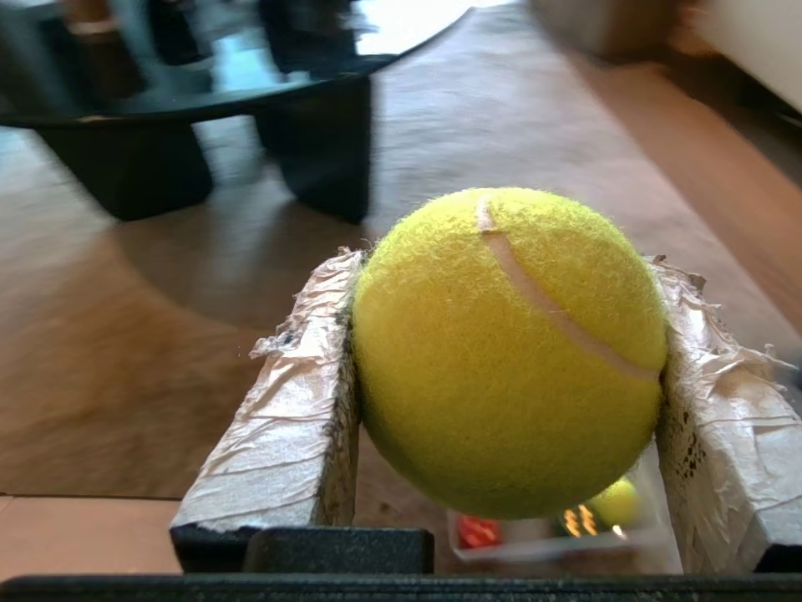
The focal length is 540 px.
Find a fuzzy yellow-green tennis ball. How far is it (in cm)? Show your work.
Location: (622, 507)
Endpoints: (600, 518), (636, 493)
Size in the image = sqrt((636 - 600)^2 + (518 - 493)^2) = 44 px
True size: about 5.9 cm
Depth = focal length * true size / size in the image = 540 * 5.9 / 44 = 72.4 cm
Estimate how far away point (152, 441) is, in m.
0.822
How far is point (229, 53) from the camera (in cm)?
72.0
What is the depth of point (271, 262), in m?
1.072
